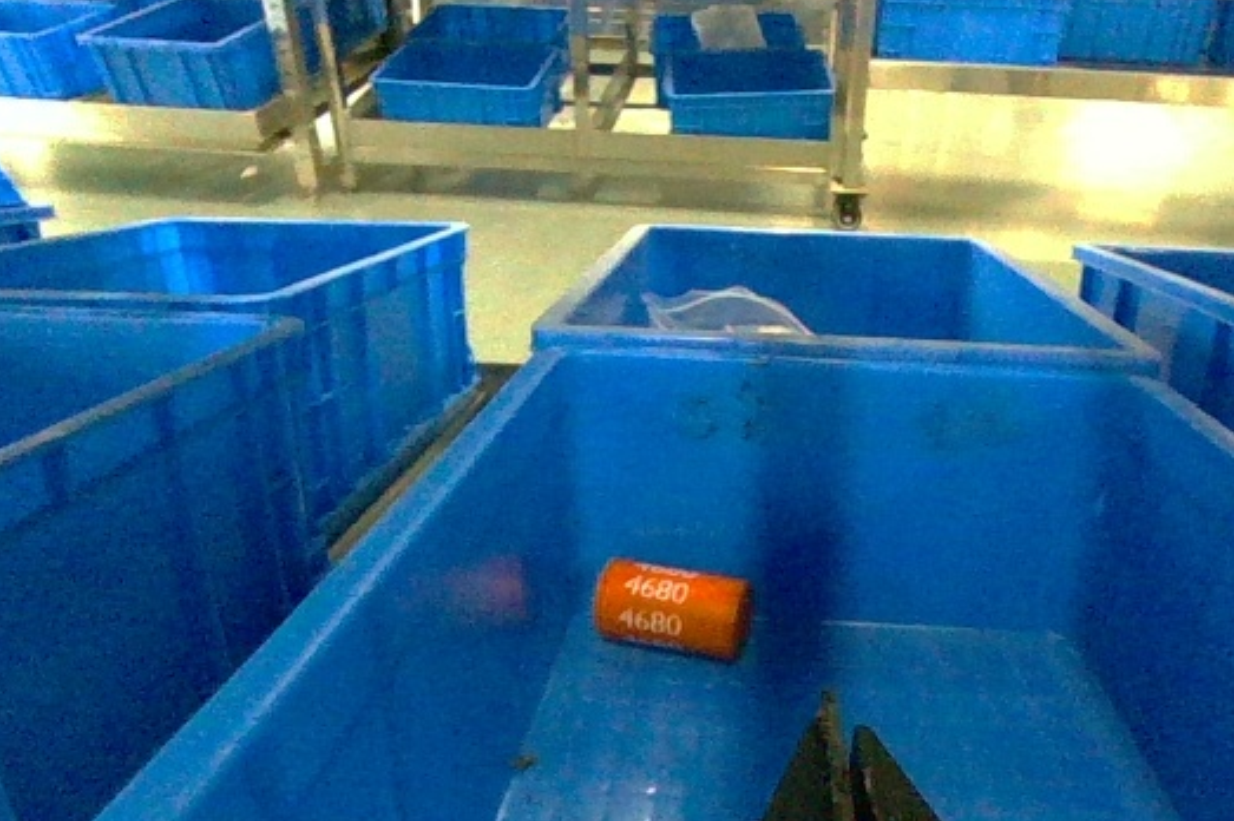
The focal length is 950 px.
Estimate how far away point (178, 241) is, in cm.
97.0
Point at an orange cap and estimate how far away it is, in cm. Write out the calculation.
Location: (694, 612)
Edges: (598, 594), (749, 622)
Apparent size = sqrt((749 - 598)**2 + (622 - 594)**2) = 154 px
Real size ~ 8.3 cm
Depth = focal length * real size / apparent size = 950 * 8.3 / 154 = 51.2 cm
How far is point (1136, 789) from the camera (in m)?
0.435
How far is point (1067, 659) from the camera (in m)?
0.533
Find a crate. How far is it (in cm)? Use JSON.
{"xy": [128, 503], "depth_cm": 40.1}
